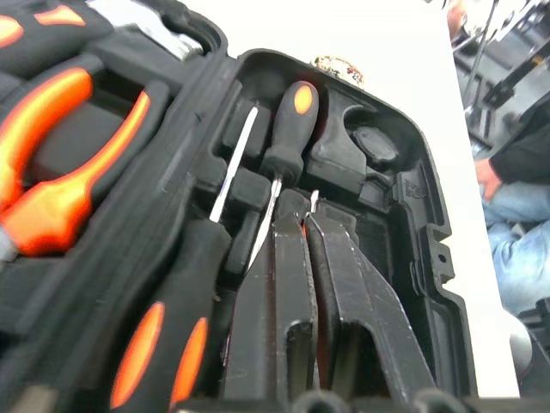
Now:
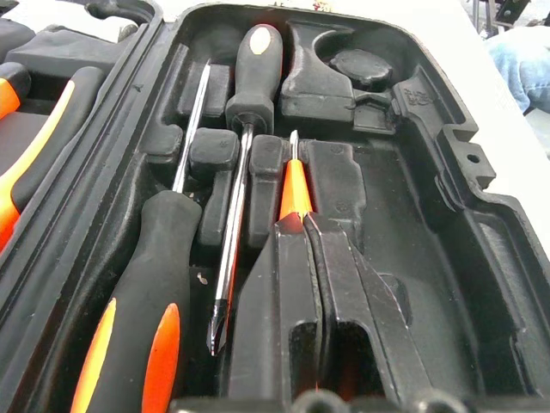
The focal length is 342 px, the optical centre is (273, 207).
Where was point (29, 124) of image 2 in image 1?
[101, 120]
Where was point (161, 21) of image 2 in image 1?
[225, 53]
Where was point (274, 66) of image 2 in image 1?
[309, 126]
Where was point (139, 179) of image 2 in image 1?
[186, 200]
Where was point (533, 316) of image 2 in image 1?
[451, 391]
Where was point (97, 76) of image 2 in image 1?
[165, 93]
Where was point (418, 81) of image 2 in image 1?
[416, 175]
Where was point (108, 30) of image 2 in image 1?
[178, 48]
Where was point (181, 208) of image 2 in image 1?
[220, 239]
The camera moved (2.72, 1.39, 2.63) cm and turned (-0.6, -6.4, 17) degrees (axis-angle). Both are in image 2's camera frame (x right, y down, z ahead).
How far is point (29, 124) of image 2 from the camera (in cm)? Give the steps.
Same point in image 1: (101, 120)
Lens distortion: small
Without the rotation = (101, 120) rotated by (0.6, 6.4, -17) degrees = (129, 167)
Parallax in x = 129 - 29 = 100 px
Pixels from centre = 129 - 273 = -144 px
Depth = (focal length × move right - pixels from centre × move ahead) / parallax = (342 × 2.72 - (-144) × 2.63) / 100 = (930.24 - (-378.72)) / 100 = 1308.96 / 100 = 13.1 cm
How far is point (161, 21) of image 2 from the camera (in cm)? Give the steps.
Same point in image 1: (225, 53)
Lens distortion: small
Without the rotation = (225, 53) rotated by (0.6, 6.4, -17) degrees = (220, 66)
Parallax in x = 220 - 161 = 59 px
Pixels from centre = 220 - 273 = -53 px
Depth = (focal length × move right - pixels from centre × move ahead) / parallax = (342 × 2.72 - (-53) × 2.63) / 59 = (930.24 - (-139.39)) / 59 = 1069.63 / 59 = 18.1 cm
